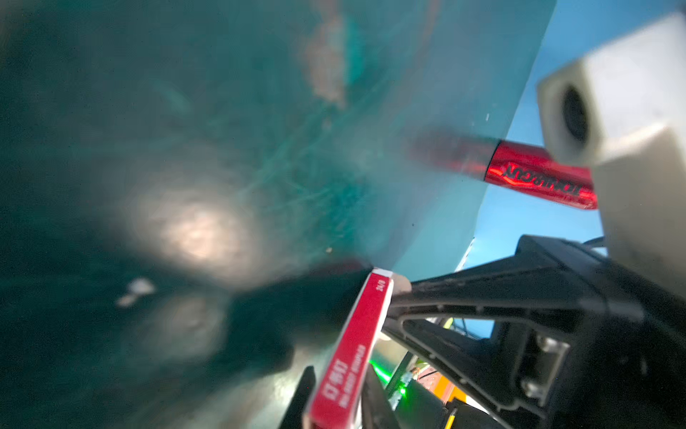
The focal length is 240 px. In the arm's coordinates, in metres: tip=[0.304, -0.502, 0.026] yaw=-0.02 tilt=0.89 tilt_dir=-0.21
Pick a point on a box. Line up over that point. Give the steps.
Box: pixel (348, 345)
Where the gripper would land: (313, 357)
Offset right in the image ≈ 0.001 m
Offset up in the image ≈ 0.024 m
Image right, in the arm's axes = (cos(yaw), sin(yaw)) = (cos(-0.02), sin(-0.02)) = (1.000, -0.020)
Image up, in the arm's axes = (-sin(yaw), cos(yaw)) = (0.020, 1.000)
Move = offset right × image right + offset up × image up = 0.001 × (1.000, -0.020) + 0.024 × (0.020, 1.000) = (0.001, 0.024) m
Target = tip + move = (0.304, -0.502) + (0.001, 0.024) = (0.305, -0.478) m
Distance to move = √(0.001² + 0.024²) = 0.024 m
Already lined up (within 0.02 m)? 0.024 ≥ 0.02, so no
